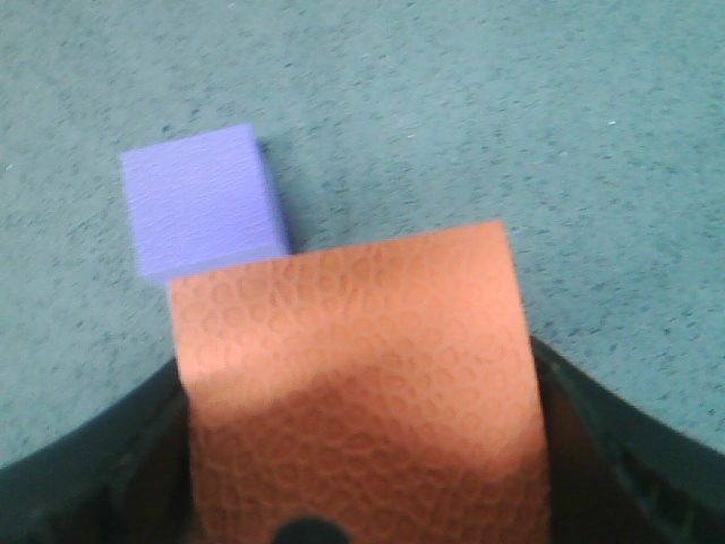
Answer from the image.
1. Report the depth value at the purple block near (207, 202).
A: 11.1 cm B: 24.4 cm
B
